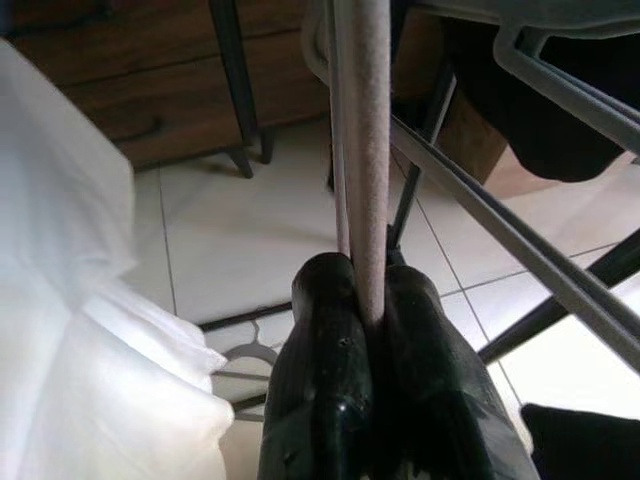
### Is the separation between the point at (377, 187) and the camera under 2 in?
no

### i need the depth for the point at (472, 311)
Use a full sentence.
The z-distance from the camera to the point at (472, 311) is 32.6 in.

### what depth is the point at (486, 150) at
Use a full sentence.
The point at (486, 150) lies at roughly 32.7 in from the camera.

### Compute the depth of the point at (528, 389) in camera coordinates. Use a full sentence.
The z-distance from the camera to the point at (528, 389) is 29.7 in.

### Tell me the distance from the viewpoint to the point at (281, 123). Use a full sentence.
The distance from the camera to the point at (281, 123) is 33.7 in.

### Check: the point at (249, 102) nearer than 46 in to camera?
yes

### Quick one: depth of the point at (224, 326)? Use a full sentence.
The point at (224, 326) has a depth from the camera of 31.5 in.

